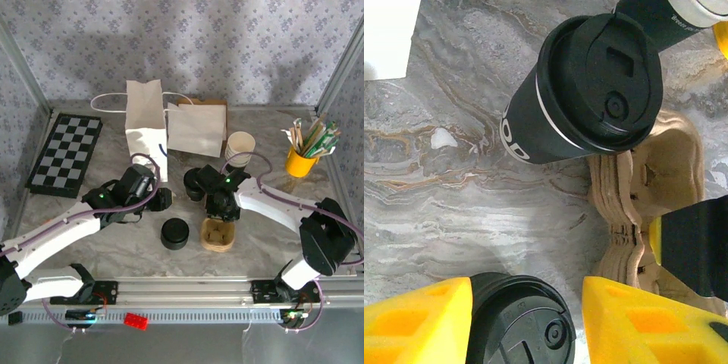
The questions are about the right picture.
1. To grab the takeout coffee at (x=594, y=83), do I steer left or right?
right
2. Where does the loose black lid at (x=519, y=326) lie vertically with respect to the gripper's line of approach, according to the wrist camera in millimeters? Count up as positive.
-85
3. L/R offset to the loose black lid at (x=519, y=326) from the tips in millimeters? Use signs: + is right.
-4
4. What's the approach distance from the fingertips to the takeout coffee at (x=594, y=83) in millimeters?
103
